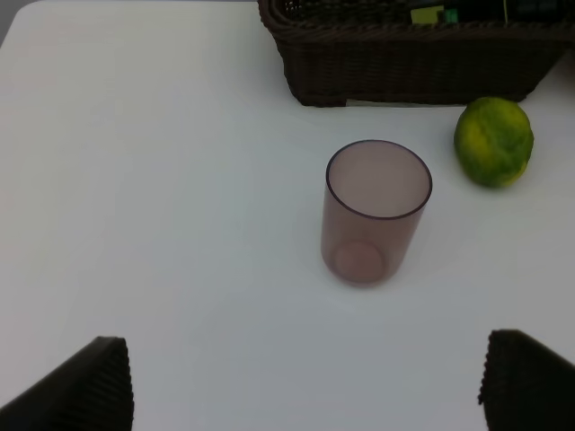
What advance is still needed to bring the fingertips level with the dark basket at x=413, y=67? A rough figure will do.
The dark basket is 39 cm ahead.
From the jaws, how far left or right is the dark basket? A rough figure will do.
From here, 11 cm right.
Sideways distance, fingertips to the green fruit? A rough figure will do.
16 cm right, roughly.
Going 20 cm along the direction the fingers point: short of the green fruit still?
yes
